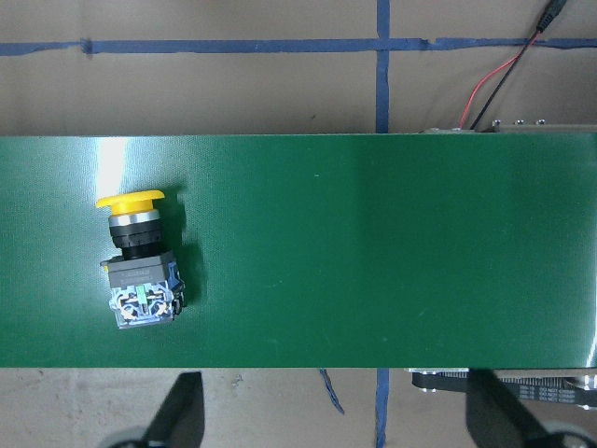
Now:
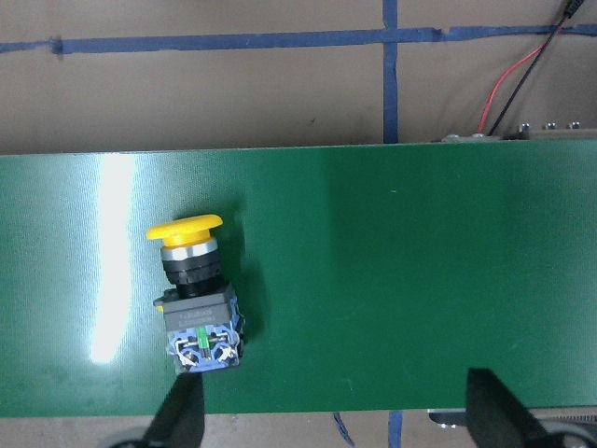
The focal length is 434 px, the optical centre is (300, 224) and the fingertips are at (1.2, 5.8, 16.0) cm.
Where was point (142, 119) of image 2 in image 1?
[158, 112]
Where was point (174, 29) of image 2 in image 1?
[190, 34]
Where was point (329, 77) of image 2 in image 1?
[328, 79]
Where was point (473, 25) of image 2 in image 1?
[456, 37]
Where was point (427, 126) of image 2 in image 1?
[415, 123]
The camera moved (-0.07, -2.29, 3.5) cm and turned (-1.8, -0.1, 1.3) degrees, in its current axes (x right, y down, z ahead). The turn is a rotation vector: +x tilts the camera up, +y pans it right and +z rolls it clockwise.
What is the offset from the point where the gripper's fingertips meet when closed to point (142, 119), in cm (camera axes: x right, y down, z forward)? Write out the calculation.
Same point in image 1: (158, 112)
Lens distortion: small
Without the rotation = (158, 112) rotated by (1.8, 0.1, -1.3) degrees = (155, 101)
Disparity in y = 101 - 119 = -18 px
Pixels from centre = 101 - 224 = -123 px
Depth = (focal length × move down - pixels from centre × move ahead) / disparity = (434 × (-2.29) - (-123) × 3.5) / (-18) = (-993.86 - (-430.5)) / (-18) = -563.36 / (-18) = 31.3 cm
Right of the camera = (x - centre x) × depth / focal length = (142 - 300) × 31.3 / 434 = -11.4 cm
Down from the camera = (y - centre y) × depth / focal length = (119 - 224) × 31.3 / 434 = -7.6 cm
From the fingertips = (right, down, depth) - fingertips = (-11.4, -7.6, 31.3) - (1.2, 5.8, 16.0) = (-12.6, -13.4, 15.3) cm
Would closing now pinch that exact spot? no
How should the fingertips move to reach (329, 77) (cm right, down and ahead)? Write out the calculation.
Same point in image 1: (328, 79)
Lens distortion: small
Without the rotation = (328, 79) rotated by (1.8, 0.1, -1.3) degrees = (326, 63)
Disparity in y = 63 - 77 = -14 px
Pixels from centre = 63 - 224 = -161 px
Depth = (focal length × move down - pixels from centre × move ahead) / disparity = (434 × (-2.29) - (-161) × 3.5) / (-14) = (-993.86 - (-563.5)) / (-14) = -430.36 / (-14) = 30.7 cm
Right of the camera = (x - centre x) × depth / focal length = (329 - 300) × 30.7 / 434 = 2.1 cm
Down from the camera = (y - centre y) × depth / focal length = (77 - 224) × 30.7 / 434 = -10.4 cm
From the fingertips = (right, down, depth) - fingertips = (2.1, -10.4, 30.7) - (1.2, 5.8, 16.0) = (0.9, -16.2, 14.7) cm
Would closing now pinch that exact spot? no
